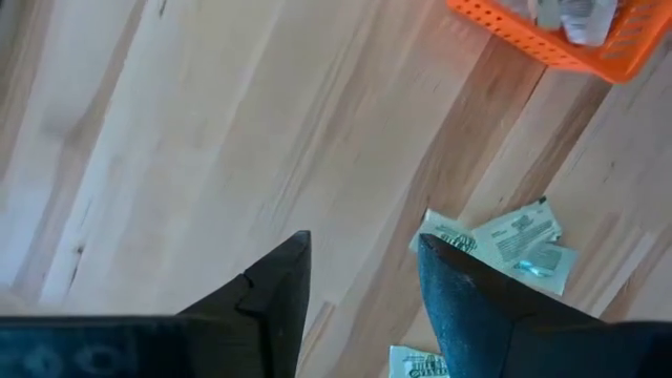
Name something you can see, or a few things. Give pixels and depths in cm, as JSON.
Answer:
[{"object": "bin", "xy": [546, 36], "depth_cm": 17.3}]

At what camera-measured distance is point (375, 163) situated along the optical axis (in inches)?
9.72

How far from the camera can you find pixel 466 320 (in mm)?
76

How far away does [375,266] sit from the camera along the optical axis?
260mm

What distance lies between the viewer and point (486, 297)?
2.66 inches

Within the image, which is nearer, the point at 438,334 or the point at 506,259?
the point at 438,334

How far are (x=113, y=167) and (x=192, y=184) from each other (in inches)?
2.51

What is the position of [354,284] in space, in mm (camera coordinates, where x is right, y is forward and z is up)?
(12, 264, -71)

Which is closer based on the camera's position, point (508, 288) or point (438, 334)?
point (508, 288)

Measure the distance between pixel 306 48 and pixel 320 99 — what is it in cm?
3.6

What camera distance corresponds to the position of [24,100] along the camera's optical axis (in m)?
0.26

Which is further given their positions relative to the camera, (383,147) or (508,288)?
(383,147)

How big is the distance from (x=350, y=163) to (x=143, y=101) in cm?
16.0

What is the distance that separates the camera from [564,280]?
0.826ft

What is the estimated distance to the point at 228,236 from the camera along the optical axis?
0.26m

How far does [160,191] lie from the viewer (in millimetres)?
262

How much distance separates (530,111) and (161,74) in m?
0.26

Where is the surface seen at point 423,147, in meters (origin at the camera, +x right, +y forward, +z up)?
(0.061, 0.243, 0.032)
